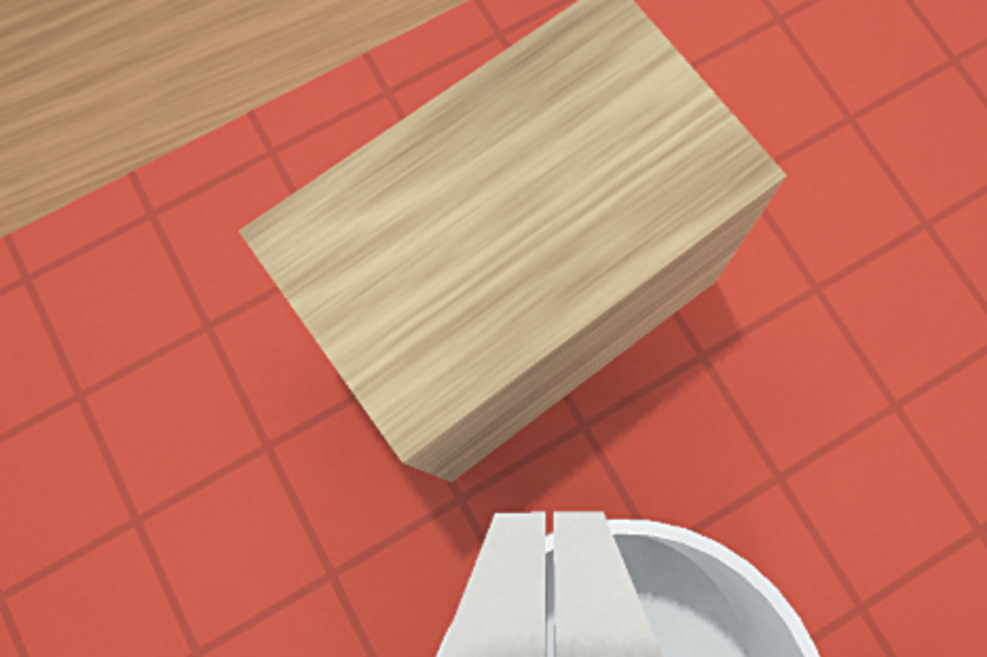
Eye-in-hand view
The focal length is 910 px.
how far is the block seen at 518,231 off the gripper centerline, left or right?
left: 0.6 centimetres
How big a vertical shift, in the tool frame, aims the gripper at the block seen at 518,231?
up: 0.3 centimetres
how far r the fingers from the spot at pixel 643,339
17.8 centimetres
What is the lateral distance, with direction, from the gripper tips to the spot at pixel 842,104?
right: 10.2 centimetres
